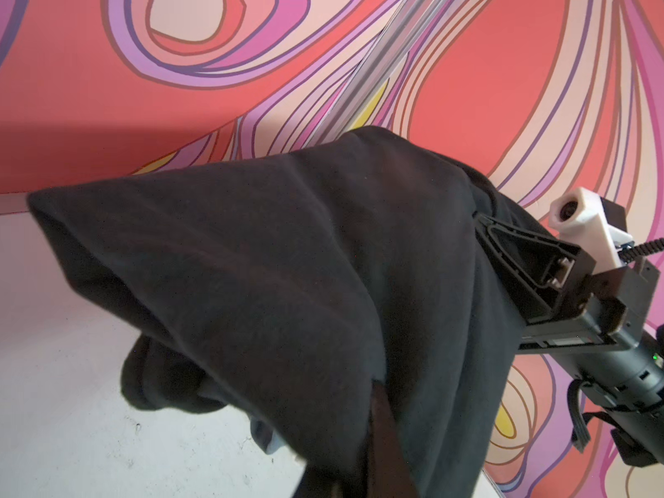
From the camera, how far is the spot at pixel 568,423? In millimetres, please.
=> approx. 388 millimetres
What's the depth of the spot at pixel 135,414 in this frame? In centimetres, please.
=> approx. 22.1 centimetres
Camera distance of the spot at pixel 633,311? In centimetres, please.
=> approx. 15.3 centimetres
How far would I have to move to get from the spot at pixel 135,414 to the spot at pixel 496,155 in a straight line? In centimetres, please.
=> approx. 46.5 centimetres
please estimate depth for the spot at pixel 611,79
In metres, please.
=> approx. 0.291 metres
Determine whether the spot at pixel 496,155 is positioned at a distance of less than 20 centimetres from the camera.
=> no
